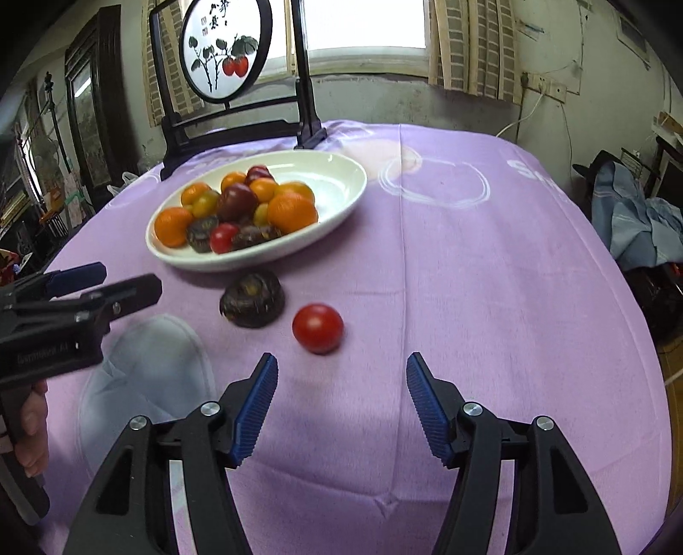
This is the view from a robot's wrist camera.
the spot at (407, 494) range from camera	10 centimetres
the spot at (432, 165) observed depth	33 centimetres
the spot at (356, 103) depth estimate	86 centimetres
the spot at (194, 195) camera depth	26 centimetres
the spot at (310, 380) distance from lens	15 centimetres
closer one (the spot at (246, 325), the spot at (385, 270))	the spot at (246, 325)
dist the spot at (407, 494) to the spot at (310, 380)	9 centimetres
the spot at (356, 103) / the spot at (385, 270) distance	99 centimetres
